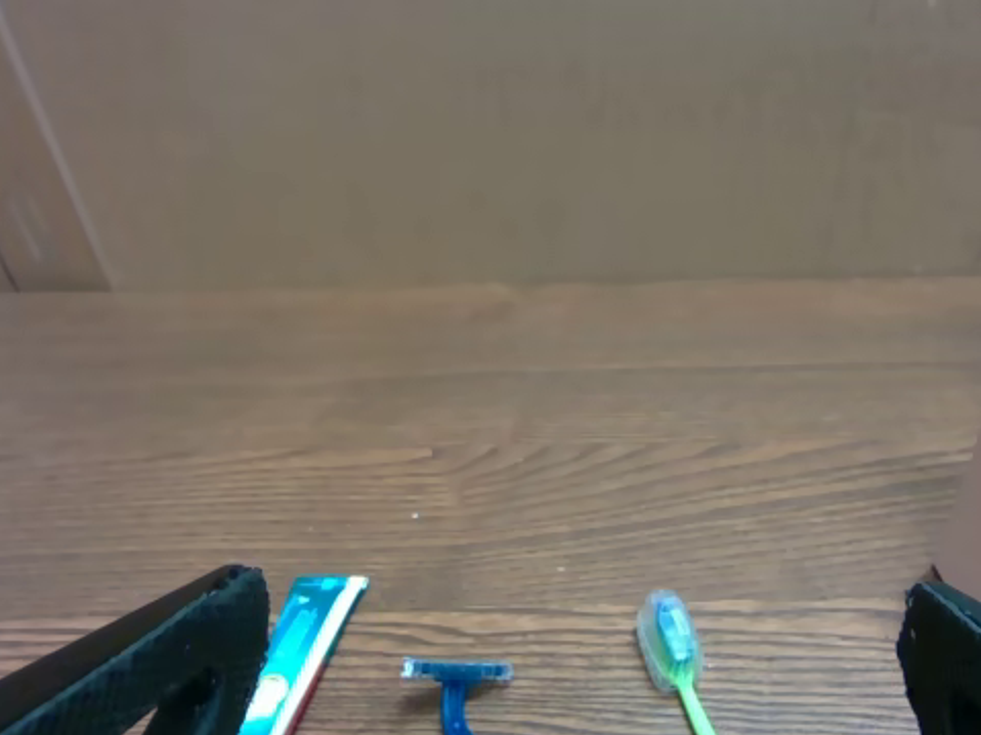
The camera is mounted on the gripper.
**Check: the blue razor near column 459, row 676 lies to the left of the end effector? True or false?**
true

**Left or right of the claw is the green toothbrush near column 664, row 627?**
right

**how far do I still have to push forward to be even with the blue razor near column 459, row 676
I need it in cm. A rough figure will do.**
10 cm

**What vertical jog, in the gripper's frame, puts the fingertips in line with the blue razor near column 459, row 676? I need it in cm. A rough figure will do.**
14 cm down

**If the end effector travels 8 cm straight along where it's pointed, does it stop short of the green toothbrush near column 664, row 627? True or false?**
true

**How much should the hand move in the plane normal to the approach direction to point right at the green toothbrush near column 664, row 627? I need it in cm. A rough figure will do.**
3 cm right, then 13 cm down

